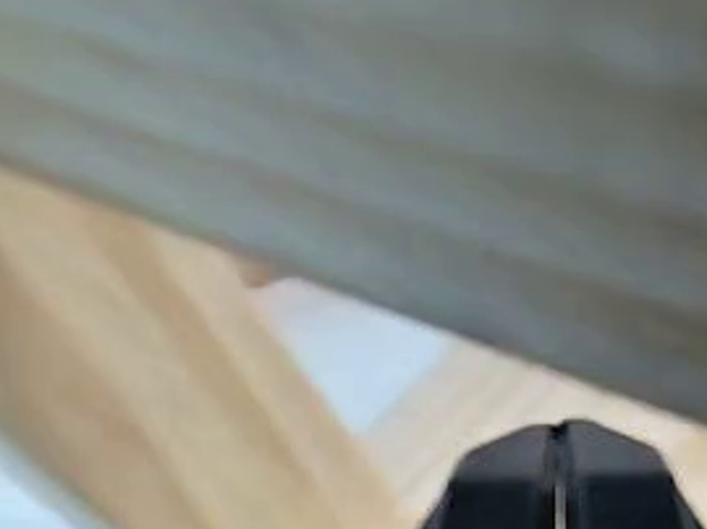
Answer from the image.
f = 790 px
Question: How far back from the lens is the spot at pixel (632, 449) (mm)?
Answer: 80

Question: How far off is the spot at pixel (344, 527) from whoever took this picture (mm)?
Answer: 157

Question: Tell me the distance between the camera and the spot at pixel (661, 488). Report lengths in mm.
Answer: 73

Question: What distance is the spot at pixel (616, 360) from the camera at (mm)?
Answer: 67

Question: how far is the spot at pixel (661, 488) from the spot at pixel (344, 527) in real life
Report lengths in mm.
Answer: 95

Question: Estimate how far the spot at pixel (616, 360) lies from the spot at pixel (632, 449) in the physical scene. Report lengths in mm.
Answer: 18

